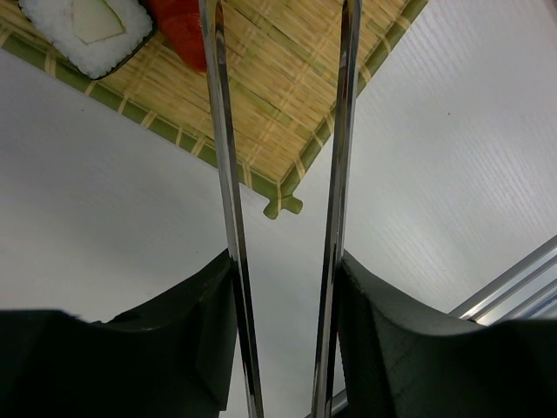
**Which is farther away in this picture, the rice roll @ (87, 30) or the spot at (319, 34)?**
the spot at (319, 34)

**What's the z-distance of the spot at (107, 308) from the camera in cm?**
24.6cm

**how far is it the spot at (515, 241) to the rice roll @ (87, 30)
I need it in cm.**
34.0cm

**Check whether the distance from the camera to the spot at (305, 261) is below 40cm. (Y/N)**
Y

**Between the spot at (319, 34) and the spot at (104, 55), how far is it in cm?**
10.8cm

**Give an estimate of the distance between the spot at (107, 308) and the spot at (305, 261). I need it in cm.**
14.9cm

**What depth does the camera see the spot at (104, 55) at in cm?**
14.9cm

